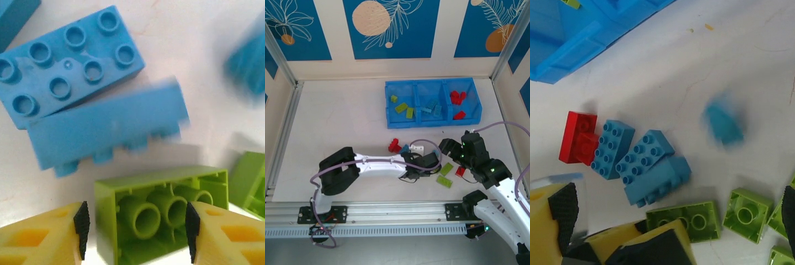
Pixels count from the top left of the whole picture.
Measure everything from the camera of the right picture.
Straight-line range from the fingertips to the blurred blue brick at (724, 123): 6 in.
